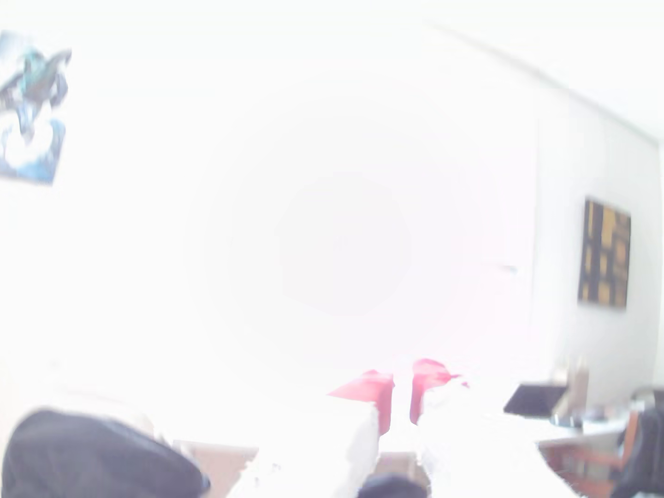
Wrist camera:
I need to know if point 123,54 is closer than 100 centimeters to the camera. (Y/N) N
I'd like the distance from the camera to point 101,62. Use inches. about 66.4 inches
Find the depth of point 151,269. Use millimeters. about 1686 millimeters
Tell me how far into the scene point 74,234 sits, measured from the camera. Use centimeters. about 160.7 centimeters
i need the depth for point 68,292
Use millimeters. about 1580 millimeters
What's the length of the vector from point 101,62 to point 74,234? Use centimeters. about 59.6 centimeters
